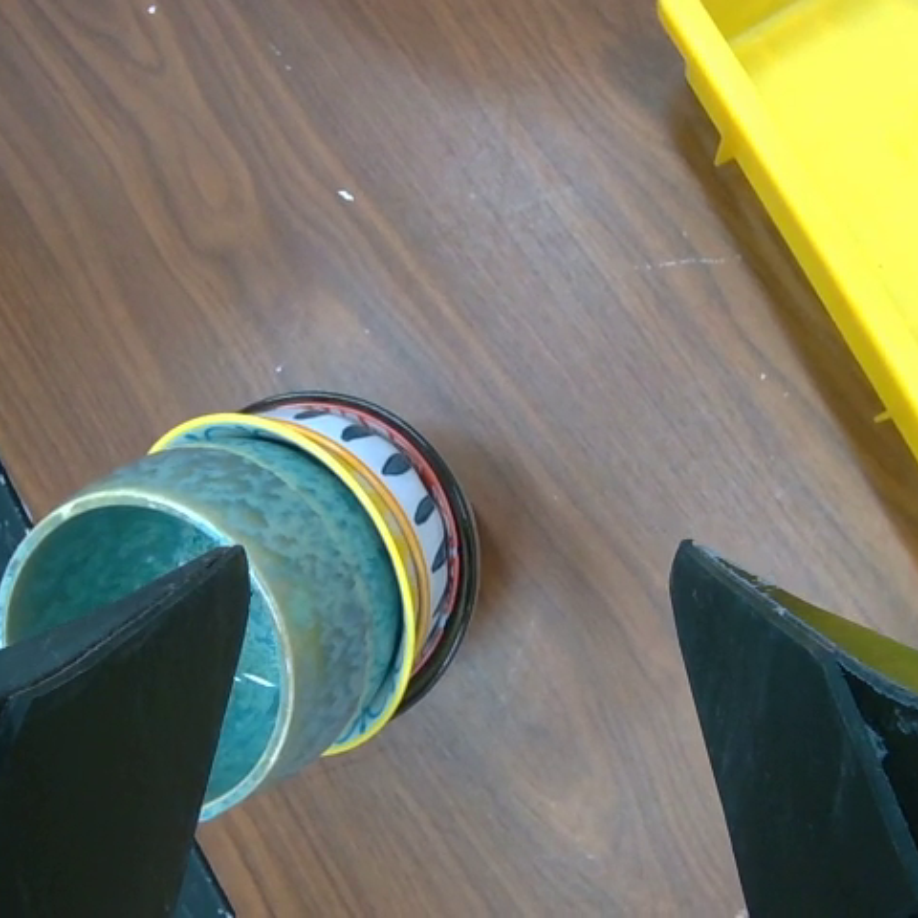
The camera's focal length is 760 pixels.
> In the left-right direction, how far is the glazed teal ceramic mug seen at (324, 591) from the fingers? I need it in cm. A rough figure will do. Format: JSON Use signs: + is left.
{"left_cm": 4}
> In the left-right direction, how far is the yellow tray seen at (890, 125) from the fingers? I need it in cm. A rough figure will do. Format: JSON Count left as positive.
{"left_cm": -18}
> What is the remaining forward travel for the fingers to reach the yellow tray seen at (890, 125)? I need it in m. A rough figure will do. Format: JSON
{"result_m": 0.22}
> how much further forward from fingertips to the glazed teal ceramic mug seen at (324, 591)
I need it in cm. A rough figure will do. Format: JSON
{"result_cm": 2}
